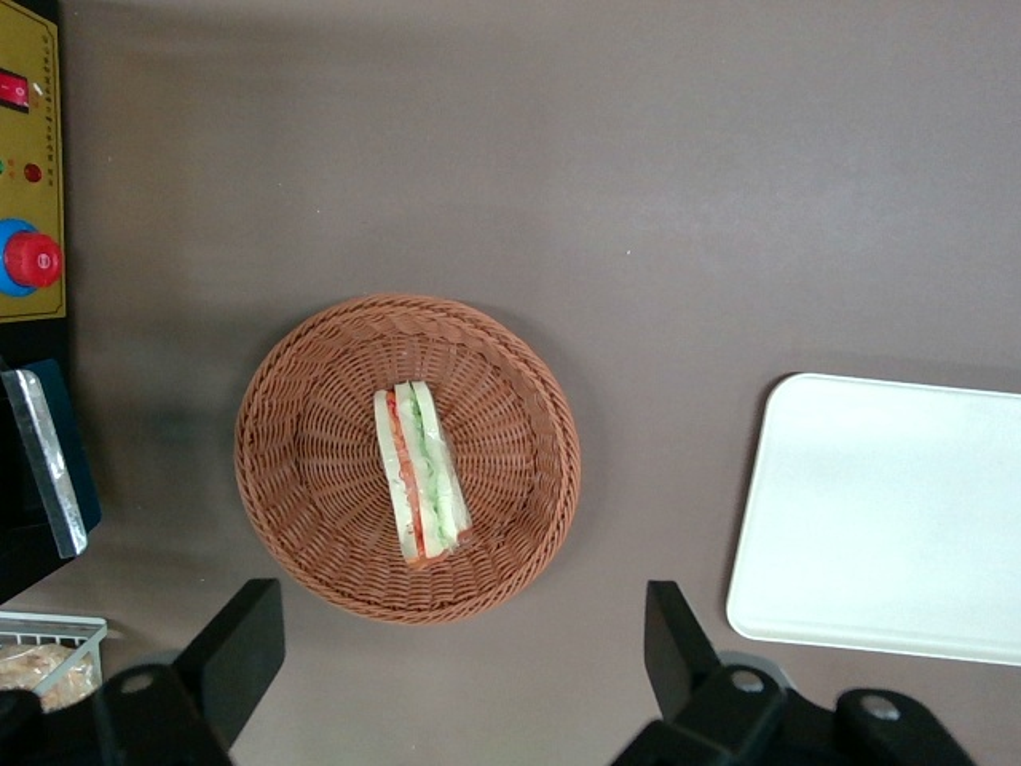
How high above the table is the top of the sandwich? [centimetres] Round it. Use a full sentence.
Measured up from the table, the highest point of the sandwich is at 12cm.
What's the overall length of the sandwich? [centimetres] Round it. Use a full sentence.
The true length of the sandwich, not its pixel size, is 15cm.
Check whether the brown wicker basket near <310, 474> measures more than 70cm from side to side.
No
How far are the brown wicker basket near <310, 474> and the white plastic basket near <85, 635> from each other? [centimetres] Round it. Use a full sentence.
From the brown wicker basket near <310, 474> to the white plastic basket near <85, 635> it is 30cm.
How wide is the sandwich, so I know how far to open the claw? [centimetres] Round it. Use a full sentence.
The breadth of the sandwich is about 5cm.
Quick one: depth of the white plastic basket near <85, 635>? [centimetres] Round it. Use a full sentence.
The distance between the lens and the white plastic basket near <85, 635> is 62cm.
